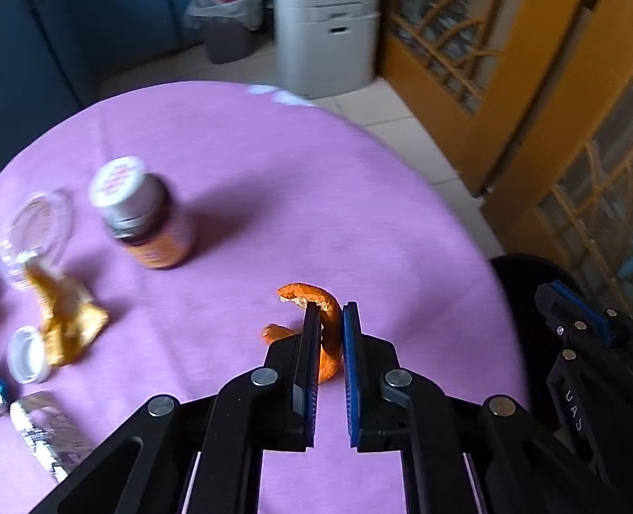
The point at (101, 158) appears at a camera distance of 0.230 metres.
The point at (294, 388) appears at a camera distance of 0.078 metres.
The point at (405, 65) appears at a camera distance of 0.961 metres.
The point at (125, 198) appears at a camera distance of 0.132 metres.
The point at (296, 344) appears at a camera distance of 0.097 metres.
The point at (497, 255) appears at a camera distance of 0.828 metres.
